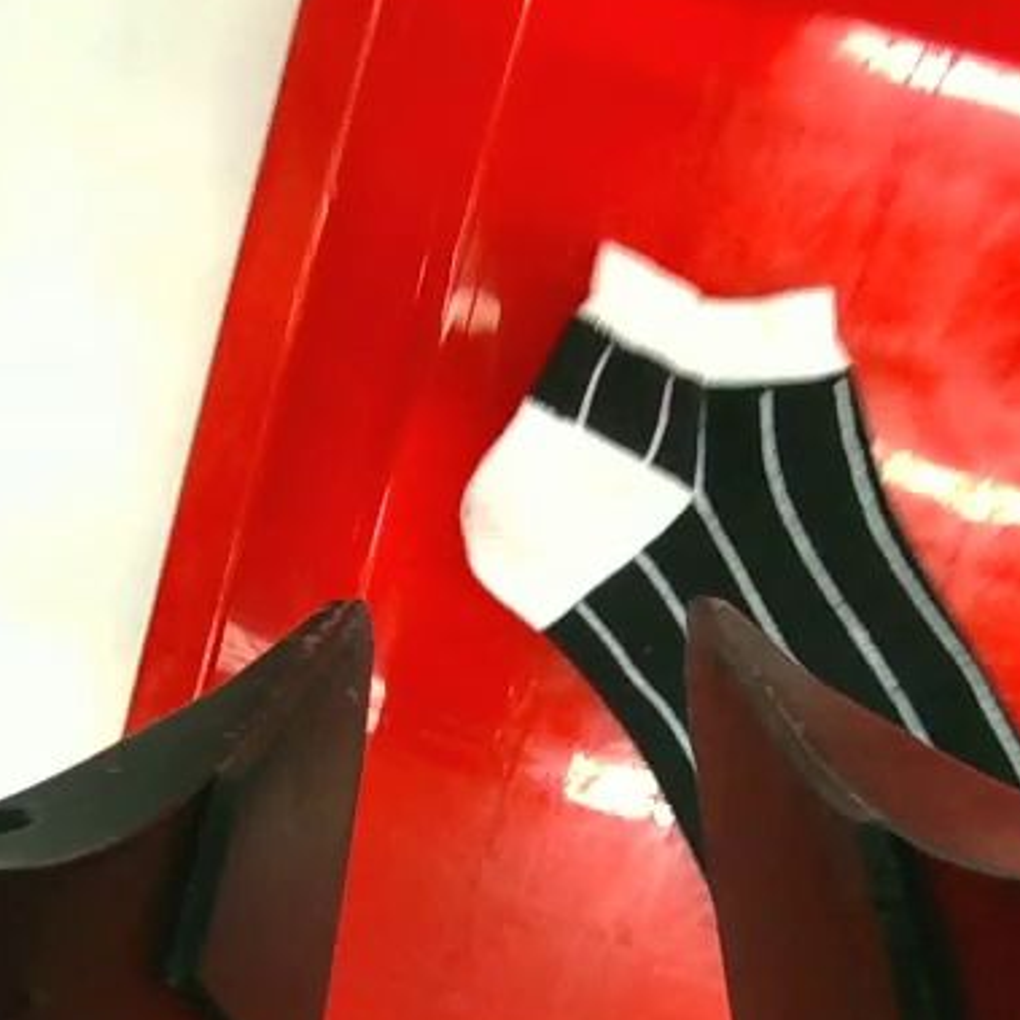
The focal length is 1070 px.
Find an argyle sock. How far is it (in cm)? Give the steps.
Position in the image: (684, 458)
Edge pixels: (555, 641), (885, 496)
Span in the image = √((885 − 555)² + (641 − 496)²) = 360 px
Physical span ≈ 8.1 cm
Distance from the camera = focal length × physical span / span in the image = 1070 × 8.1 / 360 = 24.1 cm
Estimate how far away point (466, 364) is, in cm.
24.6
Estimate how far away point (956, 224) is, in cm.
22.5
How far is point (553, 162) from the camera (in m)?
0.237
